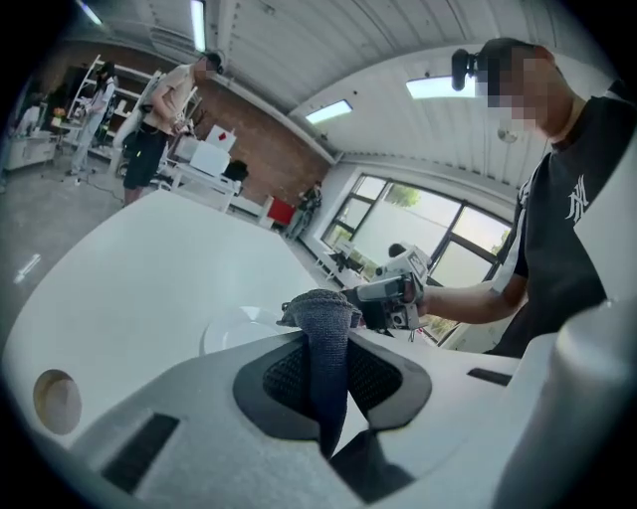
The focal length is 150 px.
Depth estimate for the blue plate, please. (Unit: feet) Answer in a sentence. I can't spot any blue plate.
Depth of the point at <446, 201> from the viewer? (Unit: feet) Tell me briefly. Maybe 7.2 feet.
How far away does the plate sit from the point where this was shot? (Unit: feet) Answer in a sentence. The plate sits about 0.7 feet away.
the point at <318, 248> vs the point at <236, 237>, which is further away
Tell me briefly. Farther: the point at <318, 248>
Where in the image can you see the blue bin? No blue bin in view, so I can't say.
